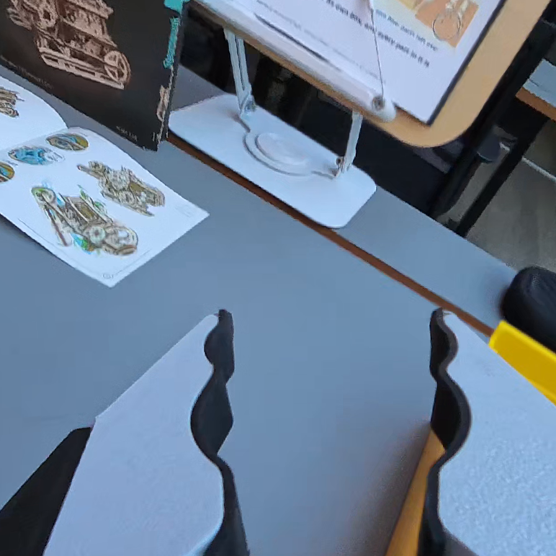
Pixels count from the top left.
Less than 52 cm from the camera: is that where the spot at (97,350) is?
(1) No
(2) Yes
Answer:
(2)
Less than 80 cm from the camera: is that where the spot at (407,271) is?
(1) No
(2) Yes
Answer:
(2)
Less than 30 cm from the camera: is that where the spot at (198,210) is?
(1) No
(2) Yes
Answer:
(1)
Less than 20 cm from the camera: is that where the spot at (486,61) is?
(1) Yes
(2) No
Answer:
(2)
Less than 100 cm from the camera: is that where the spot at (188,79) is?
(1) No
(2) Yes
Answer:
(2)
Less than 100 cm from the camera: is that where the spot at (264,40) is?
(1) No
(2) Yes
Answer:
(2)
